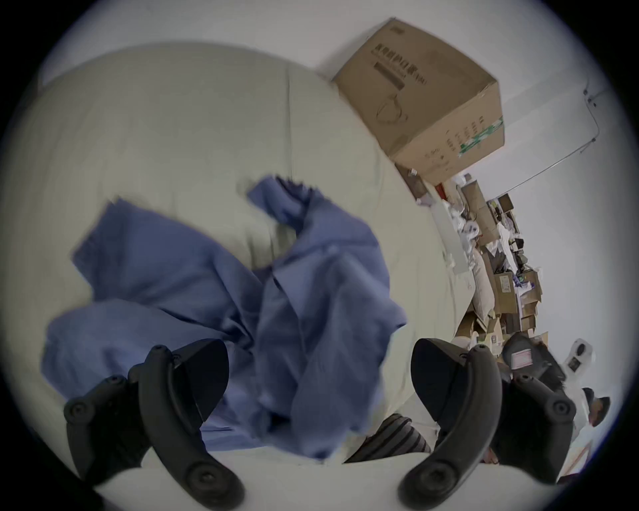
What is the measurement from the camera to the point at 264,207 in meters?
0.23

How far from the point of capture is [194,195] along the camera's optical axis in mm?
179

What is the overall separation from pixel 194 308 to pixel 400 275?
0.35 meters

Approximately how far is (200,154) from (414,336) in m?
0.47

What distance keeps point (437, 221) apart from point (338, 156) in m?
0.48

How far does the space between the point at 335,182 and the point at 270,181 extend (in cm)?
15.3

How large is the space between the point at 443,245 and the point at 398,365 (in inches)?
20.02

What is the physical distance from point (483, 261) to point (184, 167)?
1.38 metres

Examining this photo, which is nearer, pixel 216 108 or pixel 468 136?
pixel 216 108

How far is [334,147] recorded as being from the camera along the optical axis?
0.38m

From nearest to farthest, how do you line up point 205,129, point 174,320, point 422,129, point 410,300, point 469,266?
1. point 174,320
2. point 205,129
3. point 410,300
4. point 422,129
5. point 469,266

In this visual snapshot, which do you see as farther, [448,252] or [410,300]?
[448,252]

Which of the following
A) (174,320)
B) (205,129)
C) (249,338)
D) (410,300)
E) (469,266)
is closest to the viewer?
(174,320)

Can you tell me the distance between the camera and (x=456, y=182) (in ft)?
3.87

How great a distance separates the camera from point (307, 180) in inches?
11.43

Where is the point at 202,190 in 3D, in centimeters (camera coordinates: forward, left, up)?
(18.7, 13.8, 7.7)

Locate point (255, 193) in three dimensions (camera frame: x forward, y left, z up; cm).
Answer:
(21.7, 8.0, 7.8)

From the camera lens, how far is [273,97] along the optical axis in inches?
13.05

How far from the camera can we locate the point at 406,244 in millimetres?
415

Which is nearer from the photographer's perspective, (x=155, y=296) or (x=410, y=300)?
(x=155, y=296)

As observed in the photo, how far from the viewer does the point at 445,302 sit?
457mm

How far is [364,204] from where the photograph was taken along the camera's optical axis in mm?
361

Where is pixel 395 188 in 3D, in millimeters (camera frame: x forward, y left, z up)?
(497, -219, 198)
